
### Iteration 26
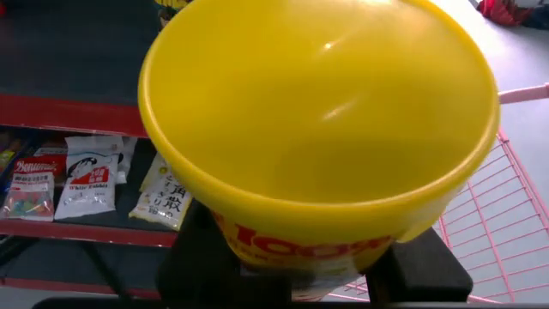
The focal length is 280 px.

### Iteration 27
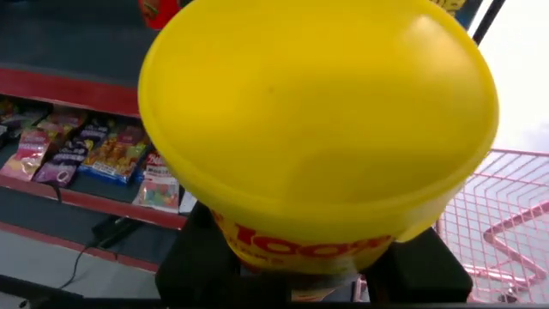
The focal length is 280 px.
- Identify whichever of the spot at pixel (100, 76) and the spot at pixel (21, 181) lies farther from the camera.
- The spot at pixel (21, 181).
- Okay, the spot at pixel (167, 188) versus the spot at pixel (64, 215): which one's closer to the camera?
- The spot at pixel (167, 188).
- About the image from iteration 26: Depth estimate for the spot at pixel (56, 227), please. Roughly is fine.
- Approximately 679 mm.
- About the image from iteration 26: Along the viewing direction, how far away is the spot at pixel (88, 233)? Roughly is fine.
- Approximately 687 mm.
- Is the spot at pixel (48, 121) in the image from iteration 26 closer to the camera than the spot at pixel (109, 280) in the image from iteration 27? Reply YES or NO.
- YES.
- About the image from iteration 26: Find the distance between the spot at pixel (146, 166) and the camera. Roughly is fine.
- Approximately 773 mm.
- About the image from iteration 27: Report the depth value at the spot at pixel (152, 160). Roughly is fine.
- Approximately 775 mm.
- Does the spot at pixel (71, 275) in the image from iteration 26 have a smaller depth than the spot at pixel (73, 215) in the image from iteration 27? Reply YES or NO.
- YES.
